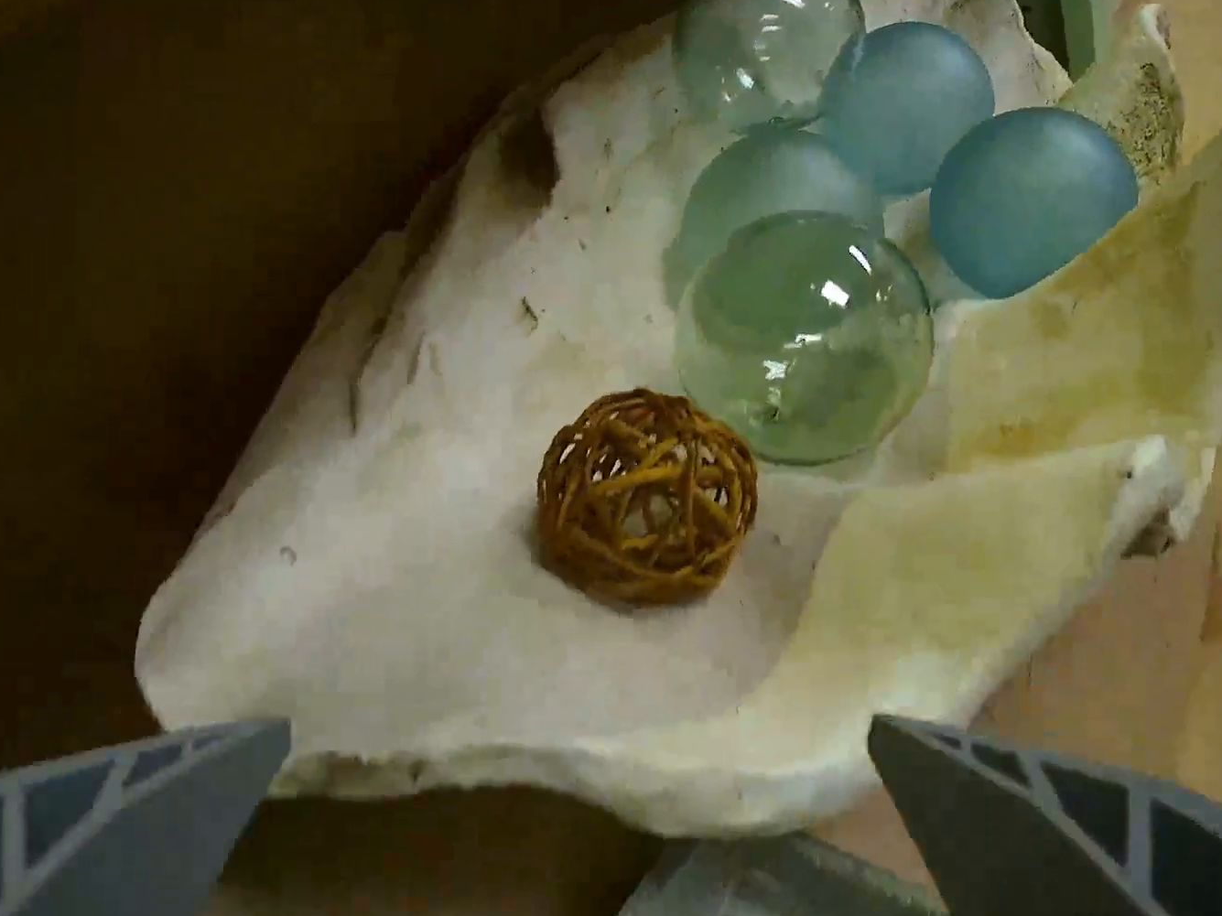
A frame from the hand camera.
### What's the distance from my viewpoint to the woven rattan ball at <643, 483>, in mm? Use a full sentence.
From the lens, the woven rattan ball at <643, 483> is about 288 mm away.

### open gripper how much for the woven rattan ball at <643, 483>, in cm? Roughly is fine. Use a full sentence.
The woven rattan ball at <643, 483> is roughly 7 cm across.

